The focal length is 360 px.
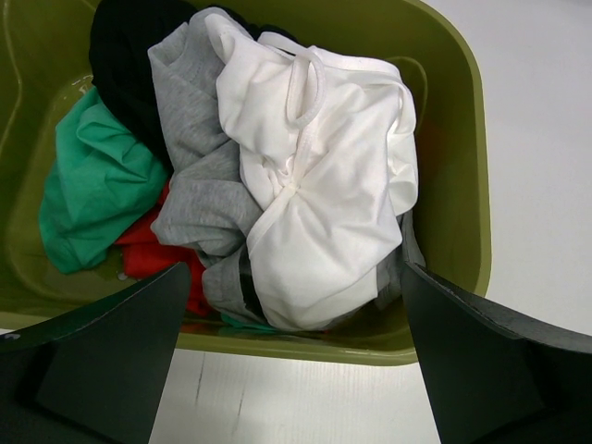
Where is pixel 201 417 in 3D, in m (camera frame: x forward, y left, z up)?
(0.330, 0.089, -0.174)

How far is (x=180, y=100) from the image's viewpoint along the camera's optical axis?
0.728ft

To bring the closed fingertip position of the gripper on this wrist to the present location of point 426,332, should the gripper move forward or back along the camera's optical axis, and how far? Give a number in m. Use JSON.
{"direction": "back", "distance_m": 0.029}

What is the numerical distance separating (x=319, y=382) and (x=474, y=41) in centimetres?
49.8

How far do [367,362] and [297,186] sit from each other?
0.360 feet

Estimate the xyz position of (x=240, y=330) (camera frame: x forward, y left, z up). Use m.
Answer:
(0.271, 0.043, -0.077)

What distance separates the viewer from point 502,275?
41.7cm

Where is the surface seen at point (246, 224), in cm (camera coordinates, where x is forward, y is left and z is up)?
(22.5, 3.2, 0.2)

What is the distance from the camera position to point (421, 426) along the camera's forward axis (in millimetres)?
358

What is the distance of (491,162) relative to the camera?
45.7 centimetres

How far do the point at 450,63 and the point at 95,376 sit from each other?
0.311 metres

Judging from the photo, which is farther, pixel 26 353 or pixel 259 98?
pixel 259 98

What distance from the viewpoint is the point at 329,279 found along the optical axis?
8.85 inches

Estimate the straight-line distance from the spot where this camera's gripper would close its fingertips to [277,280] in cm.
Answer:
7.5

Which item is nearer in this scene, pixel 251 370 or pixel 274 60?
pixel 274 60

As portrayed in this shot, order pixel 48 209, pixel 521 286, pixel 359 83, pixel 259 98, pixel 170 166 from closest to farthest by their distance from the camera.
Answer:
1. pixel 259 98
2. pixel 359 83
3. pixel 170 166
4. pixel 48 209
5. pixel 521 286

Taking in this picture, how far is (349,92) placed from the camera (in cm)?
21.7

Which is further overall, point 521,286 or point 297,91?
point 521,286

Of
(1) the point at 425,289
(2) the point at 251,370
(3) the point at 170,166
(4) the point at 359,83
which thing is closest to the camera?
(1) the point at 425,289

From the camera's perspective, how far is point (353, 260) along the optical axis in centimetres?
22.5

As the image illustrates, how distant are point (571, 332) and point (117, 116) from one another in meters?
0.269

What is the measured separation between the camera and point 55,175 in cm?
28.6

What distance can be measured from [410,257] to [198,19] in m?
0.217

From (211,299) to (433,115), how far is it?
240 mm

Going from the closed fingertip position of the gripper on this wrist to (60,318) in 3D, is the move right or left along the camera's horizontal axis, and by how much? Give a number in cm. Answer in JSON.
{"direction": "left", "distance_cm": 5.5}

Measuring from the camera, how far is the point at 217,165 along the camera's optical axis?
0.225m

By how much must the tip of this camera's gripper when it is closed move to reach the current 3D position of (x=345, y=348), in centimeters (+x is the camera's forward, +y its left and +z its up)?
(5.5, -2.8, -5.1)
